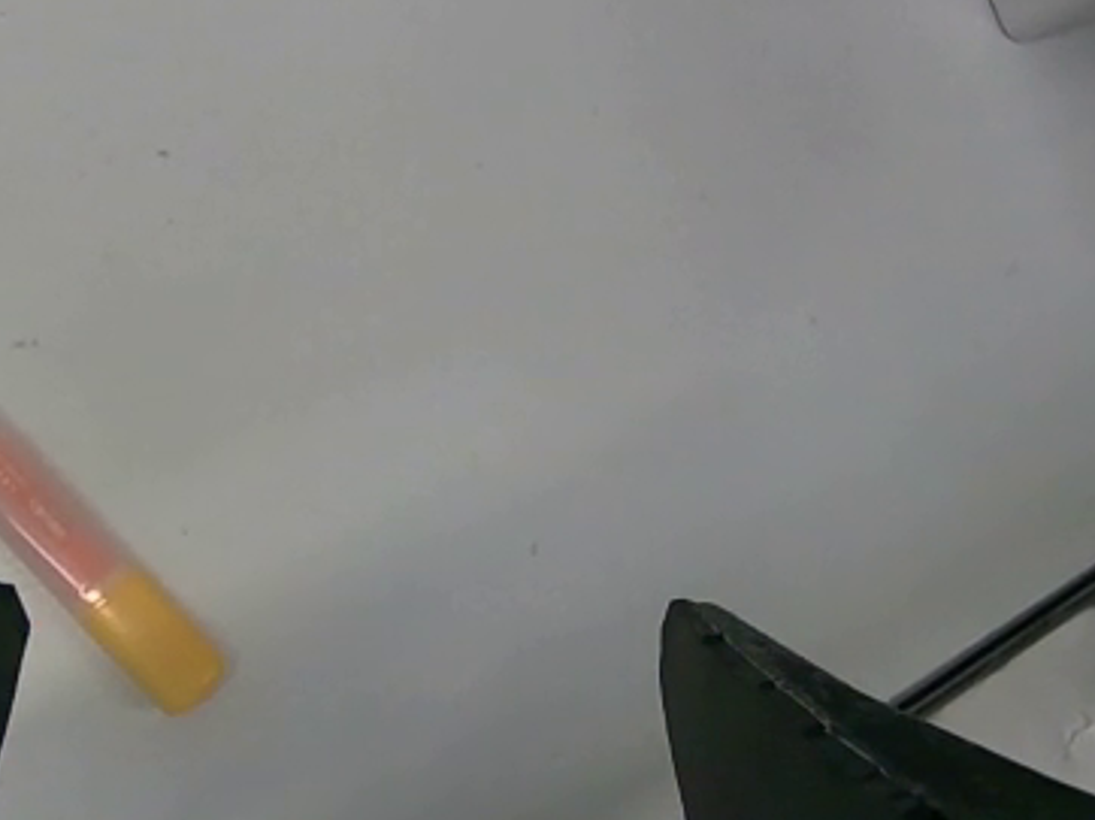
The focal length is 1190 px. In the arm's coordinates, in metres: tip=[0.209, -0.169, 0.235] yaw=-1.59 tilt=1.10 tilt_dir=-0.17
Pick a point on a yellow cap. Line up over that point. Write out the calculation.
Yellow cap: at (149, 633)
Going straight down, the gripper lands at: (154, 677)
Error right in the picture ≈ -0.002 m
Error up in the picture ≈ 0.013 m
Picture right, in the arm's axes = (cos(yaw), sin(yaw)) = (cos(-1.59), sin(-1.59)) = (-0.019, -1.000)
Picture up, in the arm's axes = (-sin(yaw), cos(yaw)) = (1.000, -0.019)
Move = error right × picture right + error up × picture up = -0.002 × (-0.019, -1.000) + 0.013 × (1.000, -0.019) = (0.013, 0.002) m
New position = tip + move = (0.209, -0.169) + (0.013, 0.002) = (0.222, -0.167) m
Distance to move = √(0.013² + 0.002²) = 0.013 m
Lined up to begin with (within 0.02 m)? 0.013 < 0.02, so yes
